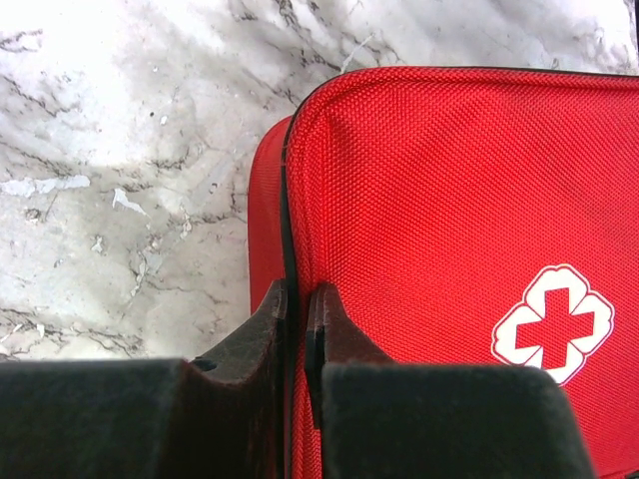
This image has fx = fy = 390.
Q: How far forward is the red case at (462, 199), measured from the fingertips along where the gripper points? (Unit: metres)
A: The red case at (462, 199): 0.030 metres.
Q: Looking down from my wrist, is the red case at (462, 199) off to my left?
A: No
